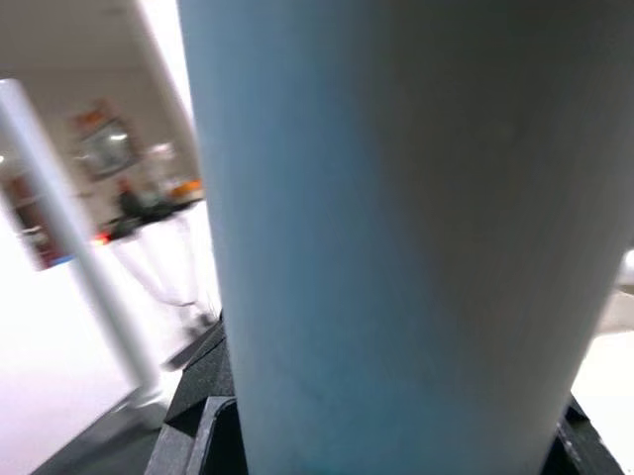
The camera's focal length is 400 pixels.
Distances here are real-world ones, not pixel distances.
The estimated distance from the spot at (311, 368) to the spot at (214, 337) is 0.03 m.
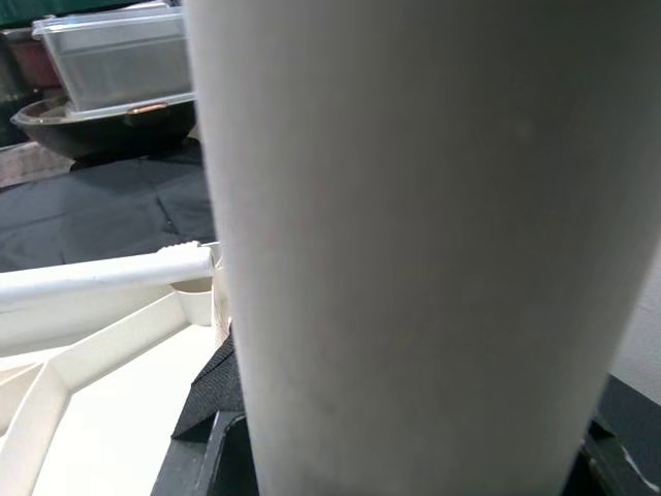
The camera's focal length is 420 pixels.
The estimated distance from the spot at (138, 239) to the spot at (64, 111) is 0.50 m.
